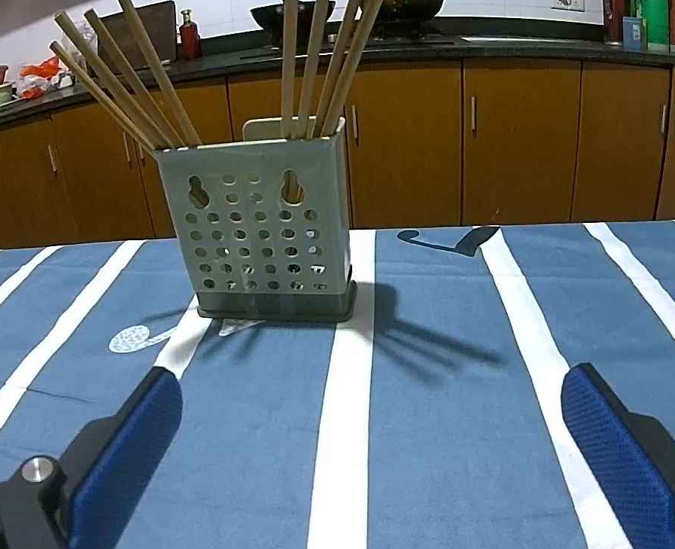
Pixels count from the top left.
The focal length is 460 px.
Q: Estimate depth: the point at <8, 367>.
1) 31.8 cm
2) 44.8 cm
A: 1) 31.8 cm
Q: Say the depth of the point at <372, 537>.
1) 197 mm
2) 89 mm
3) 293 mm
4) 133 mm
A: 1) 197 mm
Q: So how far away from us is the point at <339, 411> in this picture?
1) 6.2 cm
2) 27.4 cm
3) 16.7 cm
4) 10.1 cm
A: 2) 27.4 cm
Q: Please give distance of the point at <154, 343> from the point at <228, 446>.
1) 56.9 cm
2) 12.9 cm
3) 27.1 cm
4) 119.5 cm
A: 2) 12.9 cm
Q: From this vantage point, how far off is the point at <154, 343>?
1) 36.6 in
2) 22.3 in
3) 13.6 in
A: 3) 13.6 in
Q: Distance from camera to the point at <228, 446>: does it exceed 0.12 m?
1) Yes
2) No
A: 1) Yes
